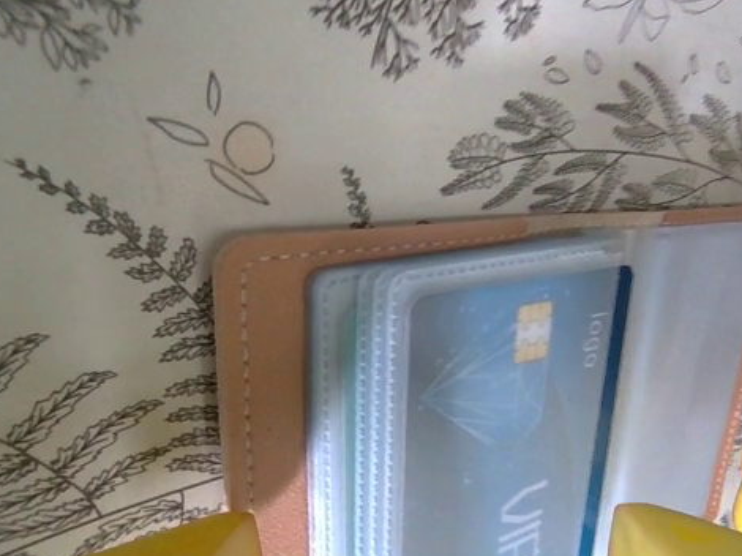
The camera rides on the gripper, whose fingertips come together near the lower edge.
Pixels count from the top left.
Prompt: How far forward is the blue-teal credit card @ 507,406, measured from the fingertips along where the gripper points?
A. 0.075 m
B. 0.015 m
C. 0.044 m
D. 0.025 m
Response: D

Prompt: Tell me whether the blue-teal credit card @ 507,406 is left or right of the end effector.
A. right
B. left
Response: A

